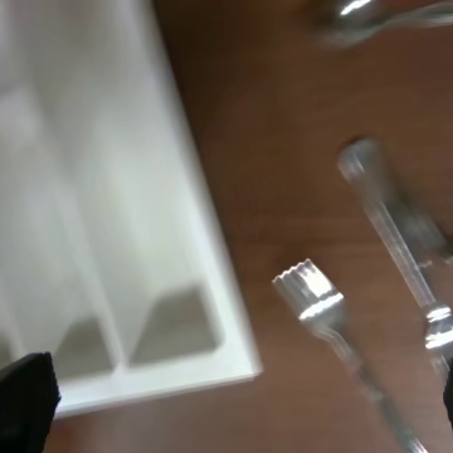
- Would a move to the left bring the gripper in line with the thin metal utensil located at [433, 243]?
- Nope
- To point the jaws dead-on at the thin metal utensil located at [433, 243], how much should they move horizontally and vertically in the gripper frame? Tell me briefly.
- Move 11.5 cm to the right and 4.5 cm down.
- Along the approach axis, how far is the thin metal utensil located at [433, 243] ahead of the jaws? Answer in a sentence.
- Only counting the approach direction, the thin metal utensil located at [433, 243] is forward of the fingertip plane by 15.5 cm.
